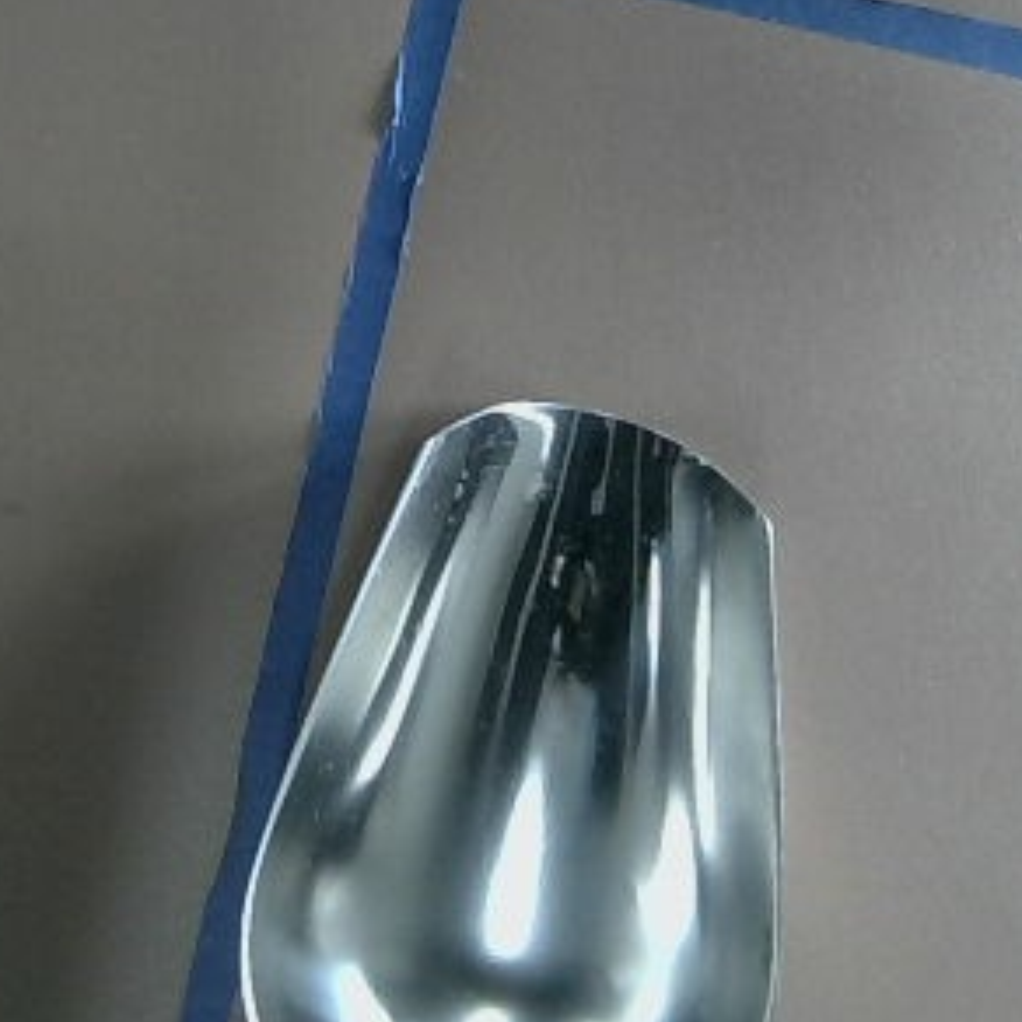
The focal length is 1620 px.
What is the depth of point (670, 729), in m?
0.32
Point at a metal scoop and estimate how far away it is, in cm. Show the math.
Location: (537, 824)
Opposite edges: (288, 770), (778, 770)
Size in pixels = 778 - 288 = 490 px
Actual size ≈ 9.7 cm
Distance from the camera = focal length · actual size / size in pixels = 1620 · 9.7 / 490 = 32.1 cm
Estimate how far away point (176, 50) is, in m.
0.34
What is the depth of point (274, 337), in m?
0.34
